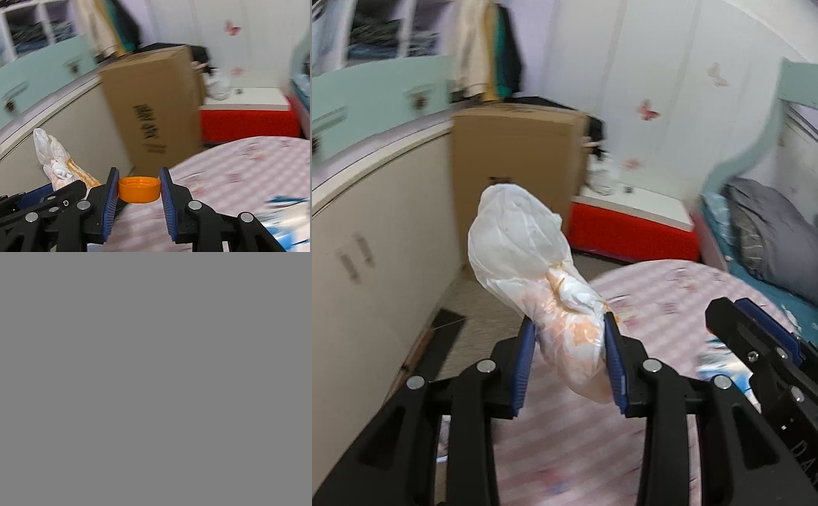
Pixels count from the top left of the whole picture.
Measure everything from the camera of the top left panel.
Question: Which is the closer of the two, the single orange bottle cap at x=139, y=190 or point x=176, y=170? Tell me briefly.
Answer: It's the single orange bottle cap at x=139, y=190.

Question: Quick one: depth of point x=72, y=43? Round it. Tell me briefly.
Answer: I'd say 0.81 metres.

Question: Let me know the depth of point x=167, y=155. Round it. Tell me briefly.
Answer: Depth: 1.03 metres.

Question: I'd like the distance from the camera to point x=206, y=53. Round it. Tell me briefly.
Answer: Depth: 1.15 metres.

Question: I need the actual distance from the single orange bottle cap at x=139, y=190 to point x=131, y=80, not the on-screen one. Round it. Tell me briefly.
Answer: 0.78 metres

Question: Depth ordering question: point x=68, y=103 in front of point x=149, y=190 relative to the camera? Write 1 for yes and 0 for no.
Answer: 0

